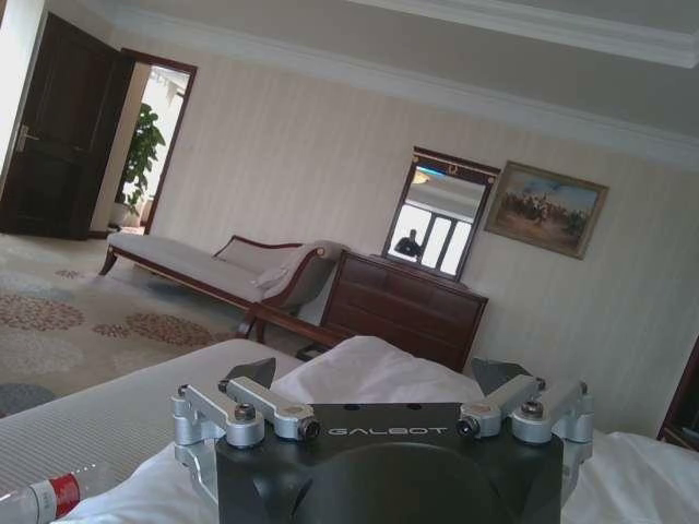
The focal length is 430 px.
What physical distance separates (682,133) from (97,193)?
524.7 centimetres

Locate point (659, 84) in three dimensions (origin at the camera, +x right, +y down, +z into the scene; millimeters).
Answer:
(1895, -1135, 2630)

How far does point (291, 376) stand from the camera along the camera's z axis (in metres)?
1.075

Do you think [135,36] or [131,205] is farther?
[131,205]

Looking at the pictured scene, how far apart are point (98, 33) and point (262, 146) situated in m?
1.961

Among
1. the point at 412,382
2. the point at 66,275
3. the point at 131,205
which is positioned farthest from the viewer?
the point at 131,205

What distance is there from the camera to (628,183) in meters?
3.281

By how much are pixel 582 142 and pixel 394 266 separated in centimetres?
177.9

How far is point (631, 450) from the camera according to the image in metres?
1.457

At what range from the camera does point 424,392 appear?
4.322ft

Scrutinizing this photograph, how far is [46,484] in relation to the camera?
65.0cm

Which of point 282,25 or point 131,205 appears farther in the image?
point 131,205

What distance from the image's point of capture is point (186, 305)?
3420 millimetres

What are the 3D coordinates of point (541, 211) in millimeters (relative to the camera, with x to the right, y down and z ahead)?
(1511, -457, 3420)

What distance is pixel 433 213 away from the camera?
3.599m

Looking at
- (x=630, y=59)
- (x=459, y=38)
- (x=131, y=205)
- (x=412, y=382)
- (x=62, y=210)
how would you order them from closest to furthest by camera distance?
(x=412, y=382)
(x=630, y=59)
(x=459, y=38)
(x=62, y=210)
(x=131, y=205)

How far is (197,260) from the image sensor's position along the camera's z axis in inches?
139.75

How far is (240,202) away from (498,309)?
8.124ft

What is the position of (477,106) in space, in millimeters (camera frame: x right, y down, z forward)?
(1038, -1335, 3527)

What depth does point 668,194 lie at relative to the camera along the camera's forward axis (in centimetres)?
321.8

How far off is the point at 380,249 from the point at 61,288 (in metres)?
2.382

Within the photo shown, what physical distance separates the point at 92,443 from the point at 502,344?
3166mm

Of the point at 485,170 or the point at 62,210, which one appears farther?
the point at 62,210
